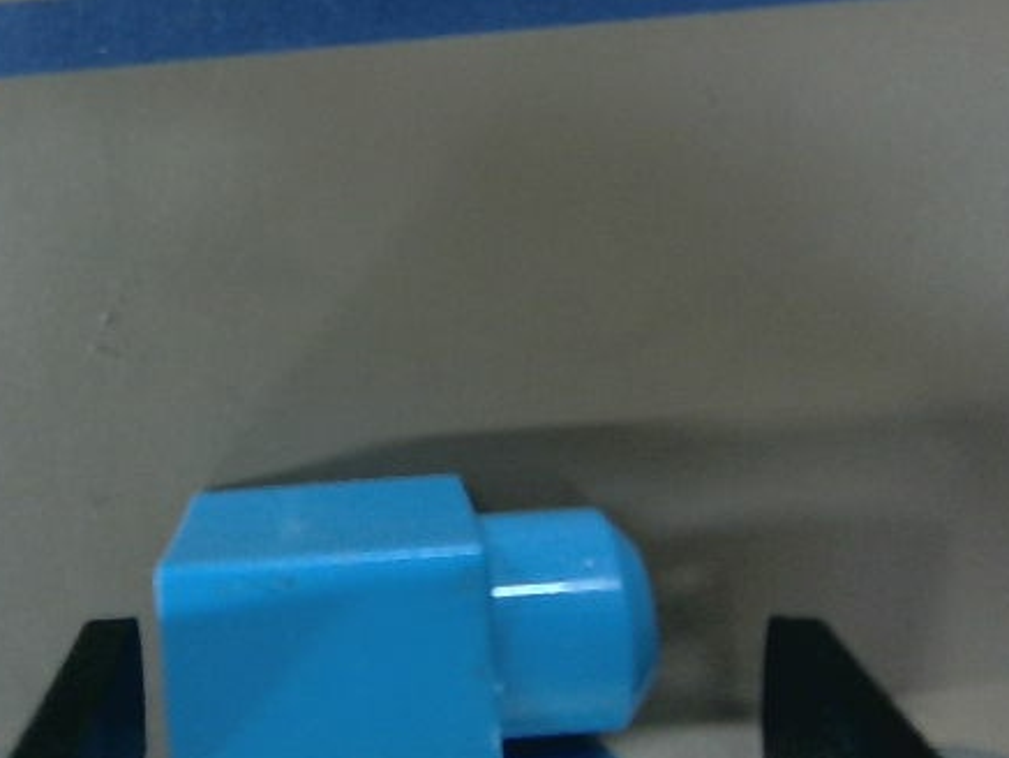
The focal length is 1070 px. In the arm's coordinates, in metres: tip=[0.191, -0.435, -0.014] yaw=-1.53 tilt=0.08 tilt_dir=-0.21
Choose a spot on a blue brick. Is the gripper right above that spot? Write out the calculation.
Blue brick: at (329, 650)
Going straight down, the gripper lands at: (463, 645)
Offset right in the image ≈ -0.018 m
Offset up in the image ≈ 0.016 m
Image right, in the arm's axes = (cos(yaw), sin(yaw)) = (cos(-1.53), sin(-1.53)) = (0.041, -0.999)
Image up, in the arm's axes = (-sin(yaw), cos(yaw)) = (0.999, 0.041)
Move = offset right × image right + offset up × image up = -0.018 × (0.041, -0.999) + 0.016 × (0.999, 0.041) = (0.015, 0.019) m
Target = tip + move = (0.191, -0.435) + (0.015, 0.019) = (0.206, -0.416) m
Distance to move = √(0.015² + 0.019²) = 0.024 m
Lined up (within 0.02 m)? 0.024 ≥ 0.02, so no
